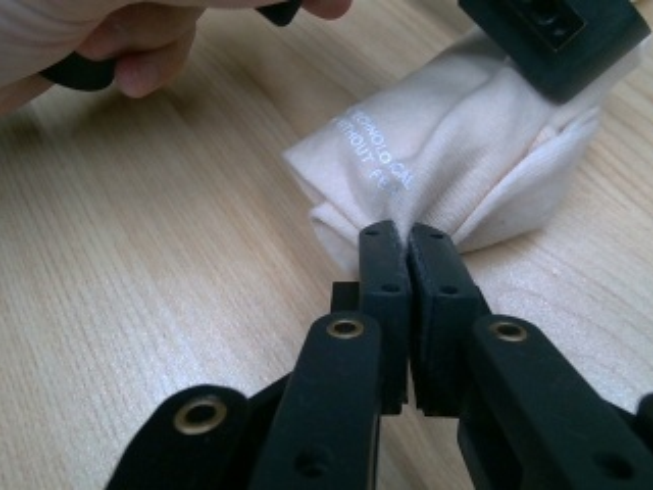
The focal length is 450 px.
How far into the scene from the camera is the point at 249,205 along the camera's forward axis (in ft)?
0.44

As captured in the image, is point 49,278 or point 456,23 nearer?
point 49,278

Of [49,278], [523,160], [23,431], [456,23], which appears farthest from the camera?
[456,23]

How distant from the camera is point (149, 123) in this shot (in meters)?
0.16

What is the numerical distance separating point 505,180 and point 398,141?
24 mm

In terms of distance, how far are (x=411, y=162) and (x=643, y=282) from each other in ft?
0.23

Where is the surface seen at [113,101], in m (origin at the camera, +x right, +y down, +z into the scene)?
(-0.076, -0.052, 0.166)

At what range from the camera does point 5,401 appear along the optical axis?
117mm

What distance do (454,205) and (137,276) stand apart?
8.9 centimetres

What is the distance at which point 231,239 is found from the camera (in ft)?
0.42

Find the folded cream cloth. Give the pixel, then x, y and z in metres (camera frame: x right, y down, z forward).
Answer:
(454, 154), at (0.026, -0.018, 0.088)

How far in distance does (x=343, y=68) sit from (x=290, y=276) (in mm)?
81

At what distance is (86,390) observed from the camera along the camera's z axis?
0.377 ft

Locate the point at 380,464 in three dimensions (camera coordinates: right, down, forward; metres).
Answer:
(0.012, 0.048, 0.096)

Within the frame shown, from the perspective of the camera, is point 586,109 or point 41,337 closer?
point 586,109

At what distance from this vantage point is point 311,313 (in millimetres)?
115

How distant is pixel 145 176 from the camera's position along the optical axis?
146 millimetres

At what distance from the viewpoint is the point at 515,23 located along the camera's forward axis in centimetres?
9.4
